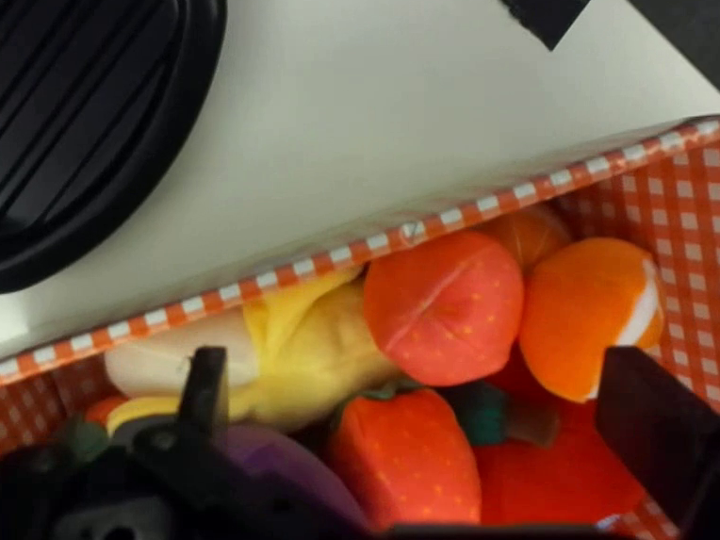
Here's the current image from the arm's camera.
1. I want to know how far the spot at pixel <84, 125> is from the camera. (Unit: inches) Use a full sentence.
From the viewpoint of this photo, the spot at pixel <84, 125> is 10.1 in away.
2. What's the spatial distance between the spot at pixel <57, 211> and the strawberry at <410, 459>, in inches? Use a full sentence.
The direct distance between the spot at pixel <57, 211> and the strawberry at <410, 459> works out to 6.4 in.
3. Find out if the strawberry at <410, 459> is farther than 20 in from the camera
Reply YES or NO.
NO
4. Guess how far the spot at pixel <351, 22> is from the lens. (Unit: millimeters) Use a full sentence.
Measured from the camera, the spot at pixel <351, 22> is 273 mm away.
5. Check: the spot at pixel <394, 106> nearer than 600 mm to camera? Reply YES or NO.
YES
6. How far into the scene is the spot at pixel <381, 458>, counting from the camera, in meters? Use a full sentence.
In camera coordinates, the spot at pixel <381, 458> has a depth of 0.246 m.
